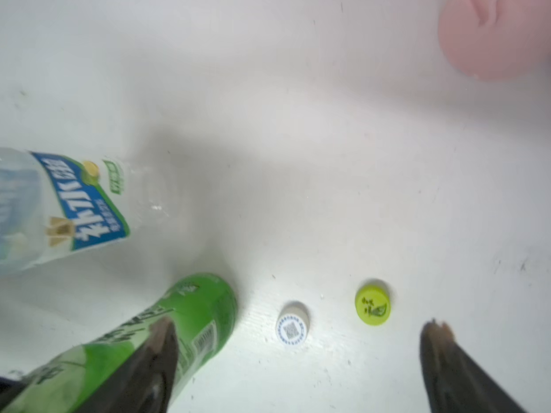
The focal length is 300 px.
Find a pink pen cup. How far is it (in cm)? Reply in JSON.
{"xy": [509, 12], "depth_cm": 18.6}
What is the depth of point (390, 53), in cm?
27.1
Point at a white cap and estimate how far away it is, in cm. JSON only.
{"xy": [293, 328], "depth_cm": 26.9}
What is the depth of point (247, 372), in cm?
28.4
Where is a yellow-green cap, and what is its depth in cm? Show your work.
Location: (373, 304)
Edges: (355, 304), (390, 304)
Apparent span = 390 - 355 = 35 px
Physical span: about 3.0 cm
Depth = focal length * physical span / apparent span = 300 * 3.0 / 35 = 25.7 cm
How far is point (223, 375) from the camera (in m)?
0.288
